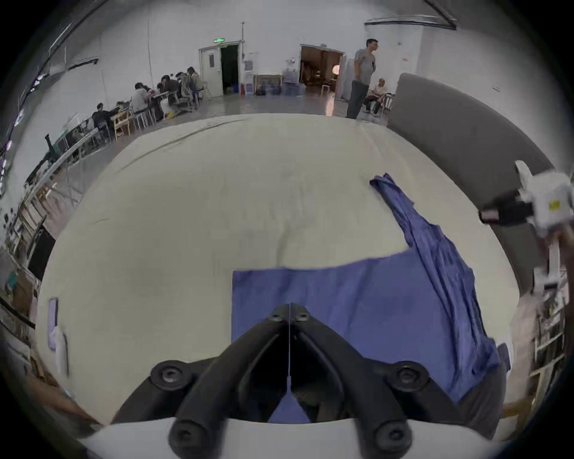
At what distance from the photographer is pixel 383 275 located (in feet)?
0.929

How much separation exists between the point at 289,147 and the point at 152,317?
644 millimetres

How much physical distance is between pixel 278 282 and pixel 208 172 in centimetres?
39.5

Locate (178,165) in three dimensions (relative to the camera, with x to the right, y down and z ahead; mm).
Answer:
(-386, -229, 495)

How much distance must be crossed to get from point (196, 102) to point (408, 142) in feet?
16.153

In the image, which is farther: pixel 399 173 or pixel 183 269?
pixel 399 173

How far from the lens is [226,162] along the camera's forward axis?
0.502 metres

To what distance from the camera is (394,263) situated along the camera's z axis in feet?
0.983

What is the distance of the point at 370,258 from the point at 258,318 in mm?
233

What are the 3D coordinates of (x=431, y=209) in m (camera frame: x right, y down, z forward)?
(0.474, -0.070, 0.427)

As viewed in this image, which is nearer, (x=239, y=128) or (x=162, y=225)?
(x=162, y=225)

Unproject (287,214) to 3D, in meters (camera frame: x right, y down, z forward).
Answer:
(0.001, -0.035, 0.370)

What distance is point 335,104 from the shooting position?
424.4 cm

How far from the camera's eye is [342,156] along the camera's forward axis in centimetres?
57.0

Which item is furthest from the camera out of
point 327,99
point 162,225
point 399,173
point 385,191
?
point 327,99

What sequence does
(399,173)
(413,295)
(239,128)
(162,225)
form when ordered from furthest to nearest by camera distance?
(239,128) → (399,173) → (162,225) → (413,295)

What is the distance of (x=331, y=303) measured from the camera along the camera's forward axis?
0.823ft

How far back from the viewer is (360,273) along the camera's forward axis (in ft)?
0.936

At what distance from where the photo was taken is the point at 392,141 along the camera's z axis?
81.4cm

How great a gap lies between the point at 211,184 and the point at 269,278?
0.313 meters

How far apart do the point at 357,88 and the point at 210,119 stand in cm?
262.3

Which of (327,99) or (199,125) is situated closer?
(199,125)

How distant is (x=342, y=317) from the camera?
0.776 feet
